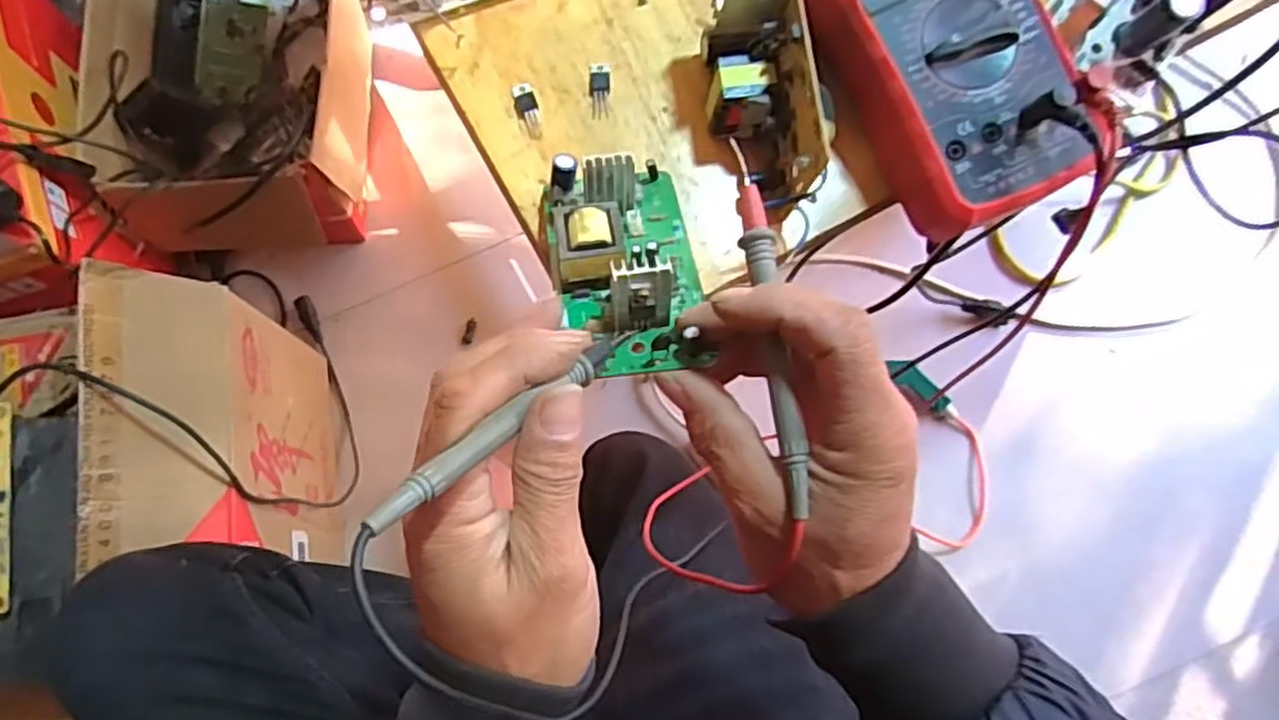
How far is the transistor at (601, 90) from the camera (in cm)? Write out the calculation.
Edge pixels: (599, 63), (599, 117)
Actual size ≈ 2.8 cm
Apparent size = 117 − 63 = 54 px
Focal length ≈ 740 px
Distance from the camera = focal length × actual size / apparent size = 740 × 2.8 / 54 = 38.4 cm
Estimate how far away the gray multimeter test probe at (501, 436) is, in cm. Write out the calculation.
Edge pixels: (362, 531), (626, 335)
Actual size ≈ 11.4 cm
Apparent size = √((626 − 362)² + (531 − 335)²) = 329 px
Distance from the camera = focal length × actual size / apparent size = 740 × 11.4 / 329 = 25.6 cm
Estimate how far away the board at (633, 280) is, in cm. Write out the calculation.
Edge pixels: (596, 156), (648, 374)
Actual size ≈ 9.8 cm
Apparent size = √((648 − 596)² + (374 − 156)²) = 224 px
Distance from the camera = focal length × actual size / apparent size = 740 × 9.8 / 224 = 32.4 cm
